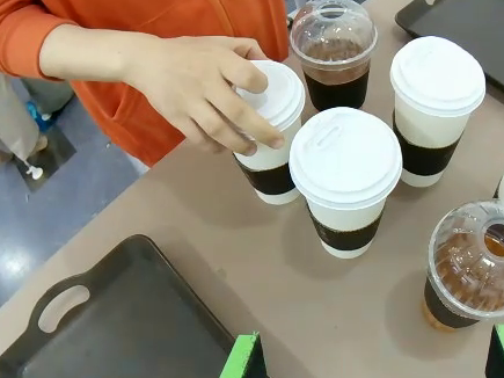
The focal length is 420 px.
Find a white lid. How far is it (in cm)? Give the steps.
Position in the image: (344, 153)
Endpoints: (290, 157), (401, 157)
Size in the image = 401 - 290 = 111 px
Actual size: about 8.8 cm
Distance = focal length * actual size / size in the image = 420 * 8.8 / 111 = 33.3 cm
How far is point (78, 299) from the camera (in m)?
0.48
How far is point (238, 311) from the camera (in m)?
0.45
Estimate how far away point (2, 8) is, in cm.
38.9
